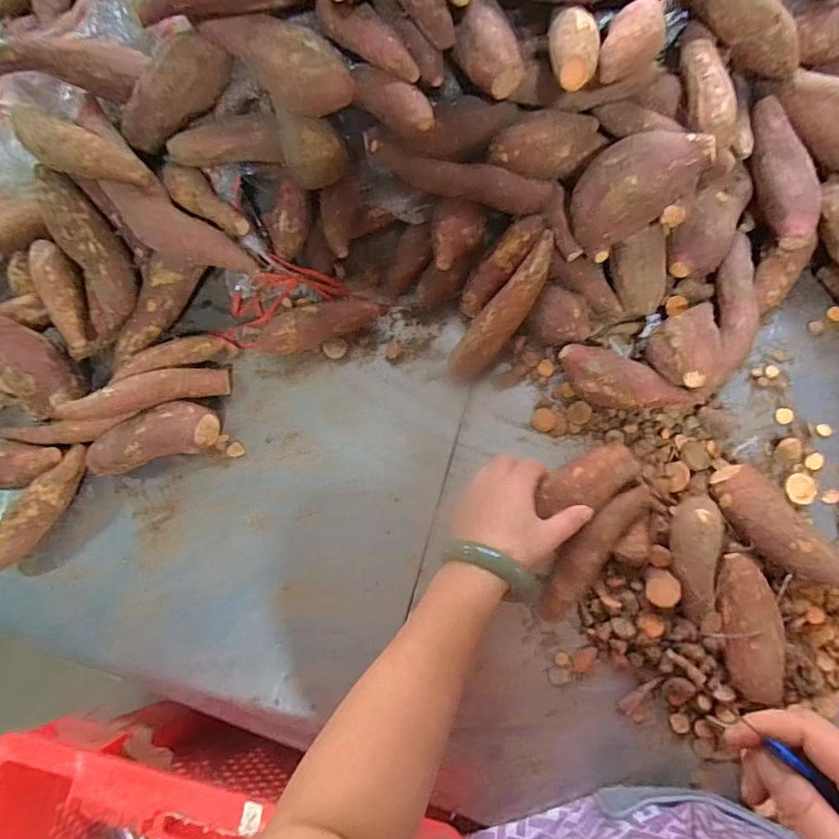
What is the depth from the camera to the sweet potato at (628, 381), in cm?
50.5
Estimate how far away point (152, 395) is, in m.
0.518
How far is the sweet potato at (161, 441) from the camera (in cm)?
54.4
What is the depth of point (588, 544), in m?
0.452
